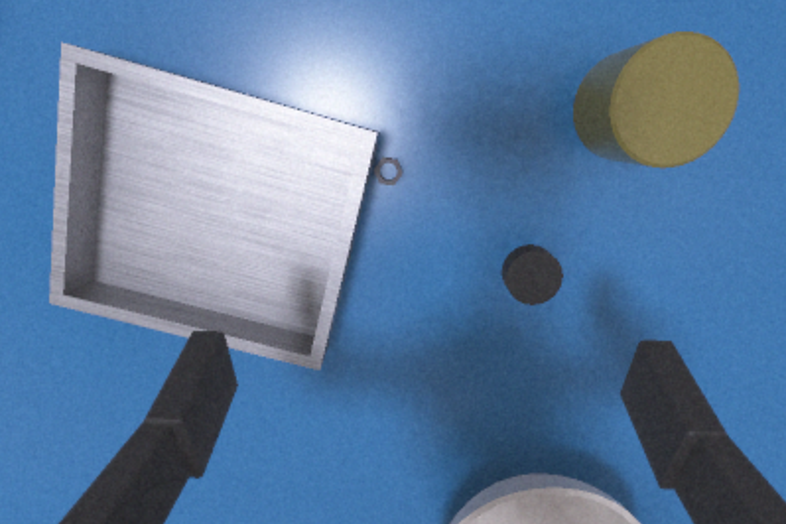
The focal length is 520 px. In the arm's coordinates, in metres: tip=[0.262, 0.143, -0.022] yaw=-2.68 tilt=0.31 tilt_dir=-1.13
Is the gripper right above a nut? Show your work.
Nut: pixel (379, 174)
Where the gripper would land: (422, 283)
Gap right in the picture ≈ -0.018 m
Gap up in the picture ≈ 0.044 m
Picture right, in the arm's axes = (cos(yaw), sin(yaw)) = (cos(-2.68), sin(-2.68)) = (-0.895, -0.445)
Picture up, in the arm's axes = (-sin(yaw), cos(yaw)) = (0.445, -0.895)
Move = gap right × picture right + gap up × picture up = -0.018 × (-0.895, -0.445) + 0.044 × (0.445, -0.895) = (0.036, -0.031) m
New position = tip + move = (0.262, 0.143) + (0.036, -0.031) = (0.298, 0.112) m
Length of the move = √(0.036² + (-0.031)²) = 0.048 m
Lined up (within 0.02 m)? 0.048 ≥ 0.02, so no
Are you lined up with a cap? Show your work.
Cap: pixel (532, 274)
Where the gripper would land: (422, 283)
Gap right in the picture ≈ 0.042 m
Gap up in the picture ≈ 0.007 m
Picture right, in the arm's axes = (cos(yaw), sin(yaw)) = (cos(-2.68), sin(-2.68)) = (-0.895, -0.445)
Picture up, in the arm's axes = (-sin(yaw), cos(yaw)) = (0.445, -0.895)
Move = gap right × picture right + gap up × picture up = 0.042 × (-0.895, -0.445) + 0.007 × (0.445, -0.895) = (-0.034, -0.025) m
New position = tip + move = (0.262, 0.143) + (-0.034, -0.025) = (0.228, 0.118) m
Length of the move = √((-0.034)² + (-0.025)²) = 0.042 m
Lined up (within 0.02 m)? 0.042 ≥ 0.02, so no
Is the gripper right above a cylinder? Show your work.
Cylinder: pixel (658, 101)
Where the gripper would land: (422, 283)
Gap right in the picture ≈ 0.066 m
Gap up in the picture ≈ 0.069 m
Picture right, in the arm's axes = (cos(yaw), sin(yaw)) = (cos(-2.68), sin(-2.68)) = (-0.895, -0.445)
Picture up, in the arm's axes = (-sin(yaw), cos(yaw)) = (0.445, -0.895)
Move = gap right × picture right + gap up × picture up = 0.066 × (-0.895, -0.445) + 0.069 × (0.445, -0.895) = (-0.028, -0.091) m
New position = tip + move = (0.262, 0.143) + (-0.028, -0.091) = (0.234, 0.052) m
Length of the move = √((-0.028)² + (-0.091)²) = 0.095 m
Lined up (within 0.02 m)? 0.095 ≥ 0.02, so no
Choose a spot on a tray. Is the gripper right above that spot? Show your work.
Tray: pixel (201, 207)
Where the gripper would land: (422, 283)
Gap right in the picture ≈ -0.087 m
Gap up in the picture ≈ 0.029 m
Picture right, in the arm's axes = (cos(yaw), sin(yaw)) = (cos(-2.68), sin(-2.68)) = (-0.895, -0.445)
Picture up, in the arm's axes = (-sin(yaw), cos(yaw)) = (0.445, -0.895)
Move = gap right × picture right + gap up × picture up = -0.087 × (-0.895, -0.445) + 0.029 × (0.445, -0.895) = (0.091, 0.013) m
New position = tip + move = (0.262, 0.143) + (0.091, 0.013) = (0.353, 0.156) m
Length of the move = √(0.091² + 0.013²) = 0.092 m
Lined up (within 0.02 m)? 0.092 ≥ 0.02, so no
